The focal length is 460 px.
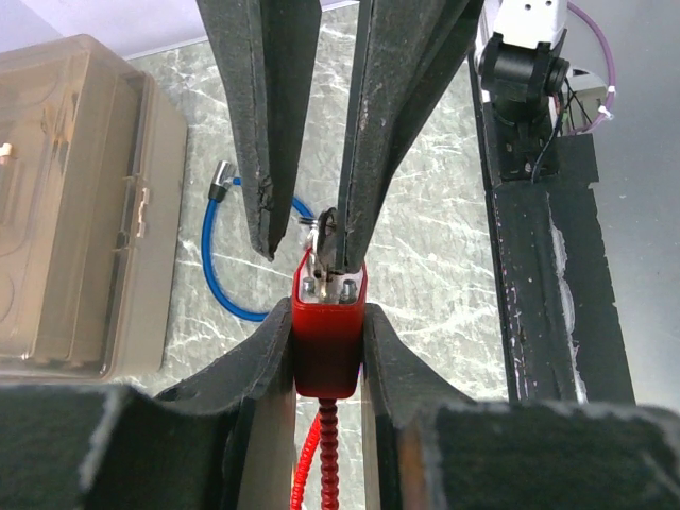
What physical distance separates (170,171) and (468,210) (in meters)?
0.43

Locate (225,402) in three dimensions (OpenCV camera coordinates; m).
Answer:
(-0.018, 0.023, 0.071)

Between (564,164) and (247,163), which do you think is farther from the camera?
(564,164)

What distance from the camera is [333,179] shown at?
2.139 ft

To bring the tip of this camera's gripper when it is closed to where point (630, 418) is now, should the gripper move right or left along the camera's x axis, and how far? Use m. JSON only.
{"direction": "right", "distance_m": 0.022}

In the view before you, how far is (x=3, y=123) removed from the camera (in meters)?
0.57

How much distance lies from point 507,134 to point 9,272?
60.2 cm

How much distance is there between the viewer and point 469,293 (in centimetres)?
55.5

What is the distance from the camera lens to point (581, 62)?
587mm

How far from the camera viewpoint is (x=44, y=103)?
1.863 ft

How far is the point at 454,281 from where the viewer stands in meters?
0.56

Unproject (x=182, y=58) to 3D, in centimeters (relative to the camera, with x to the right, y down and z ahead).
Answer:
(-27.3, -34.0, 80.2)

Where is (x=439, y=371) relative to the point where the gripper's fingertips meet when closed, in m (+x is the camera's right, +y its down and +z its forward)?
(0.120, 0.120, 0.392)

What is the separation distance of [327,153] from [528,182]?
0.28 m

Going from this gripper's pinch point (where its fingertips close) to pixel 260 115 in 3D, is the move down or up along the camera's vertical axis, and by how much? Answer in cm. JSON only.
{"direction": "up", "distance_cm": 4.7}

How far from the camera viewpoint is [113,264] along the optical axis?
1.914ft

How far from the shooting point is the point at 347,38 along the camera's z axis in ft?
2.33

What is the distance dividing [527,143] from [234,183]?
40.9 cm

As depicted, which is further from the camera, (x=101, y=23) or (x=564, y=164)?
(x=101, y=23)

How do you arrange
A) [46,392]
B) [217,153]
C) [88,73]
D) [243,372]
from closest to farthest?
1. [46,392]
2. [243,372]
3. [88,73]
4. [217,153]

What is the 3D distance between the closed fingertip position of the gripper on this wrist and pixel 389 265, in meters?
0.45

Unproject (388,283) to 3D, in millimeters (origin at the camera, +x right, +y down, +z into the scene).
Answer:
(62, 36, 588)

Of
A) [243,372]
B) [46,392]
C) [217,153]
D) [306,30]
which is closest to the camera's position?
[46,392]

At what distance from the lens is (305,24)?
105 mm

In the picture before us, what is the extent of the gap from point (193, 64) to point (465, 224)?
54.4 cm

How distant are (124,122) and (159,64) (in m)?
0.25

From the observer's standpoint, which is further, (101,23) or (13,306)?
(101,23)
